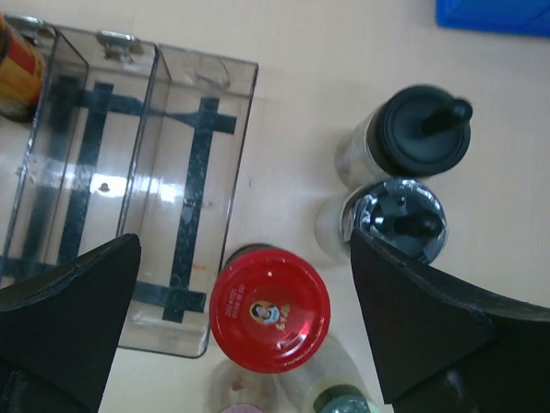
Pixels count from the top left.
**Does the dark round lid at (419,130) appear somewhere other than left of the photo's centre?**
yes

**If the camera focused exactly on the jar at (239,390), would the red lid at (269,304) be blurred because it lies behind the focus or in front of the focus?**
in front of the focus

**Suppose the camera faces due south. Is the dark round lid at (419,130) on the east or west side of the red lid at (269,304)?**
west

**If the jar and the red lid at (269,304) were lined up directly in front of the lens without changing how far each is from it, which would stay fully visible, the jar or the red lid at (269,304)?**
the red lid

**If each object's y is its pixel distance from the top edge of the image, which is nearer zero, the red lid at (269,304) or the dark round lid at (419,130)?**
the dark round lid

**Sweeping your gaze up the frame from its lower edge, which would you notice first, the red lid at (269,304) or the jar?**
the jar

